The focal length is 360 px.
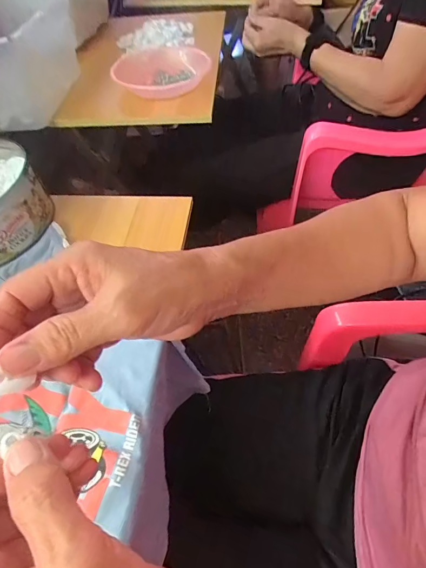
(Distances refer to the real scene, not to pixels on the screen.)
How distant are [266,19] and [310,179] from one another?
2.236ft

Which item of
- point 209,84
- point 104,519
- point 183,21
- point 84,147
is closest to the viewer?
point 104,519

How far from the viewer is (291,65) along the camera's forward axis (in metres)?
1.383

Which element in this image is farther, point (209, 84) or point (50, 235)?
point (209, 84)

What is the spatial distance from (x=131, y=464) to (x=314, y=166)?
624mm

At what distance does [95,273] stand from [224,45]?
1452 millimetres

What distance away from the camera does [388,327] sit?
1.345ft

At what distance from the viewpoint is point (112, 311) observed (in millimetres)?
183

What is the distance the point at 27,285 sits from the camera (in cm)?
19.3

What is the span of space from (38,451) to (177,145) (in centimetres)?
79.6

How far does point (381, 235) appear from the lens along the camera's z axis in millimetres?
288

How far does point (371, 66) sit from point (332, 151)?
0.561 ft

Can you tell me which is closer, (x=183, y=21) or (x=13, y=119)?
(x=13, y=119)

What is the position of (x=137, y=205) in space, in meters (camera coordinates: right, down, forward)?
(-0.106, -0.110, 0.501)

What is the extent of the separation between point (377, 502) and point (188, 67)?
2.555ft

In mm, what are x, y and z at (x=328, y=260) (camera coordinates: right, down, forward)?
(90, -18, 277)

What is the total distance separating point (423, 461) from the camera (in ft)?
0.883

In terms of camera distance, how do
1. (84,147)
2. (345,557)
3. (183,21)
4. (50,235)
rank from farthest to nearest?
(183,21) → (84,147) → (50,235) → (345,557)

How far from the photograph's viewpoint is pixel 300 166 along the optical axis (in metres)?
0.714

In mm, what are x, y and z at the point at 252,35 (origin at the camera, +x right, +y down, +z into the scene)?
(133, -830, 1193)

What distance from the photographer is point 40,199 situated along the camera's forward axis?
0.457 m

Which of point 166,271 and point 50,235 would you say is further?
point 50,235

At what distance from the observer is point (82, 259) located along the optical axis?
0.648 ft
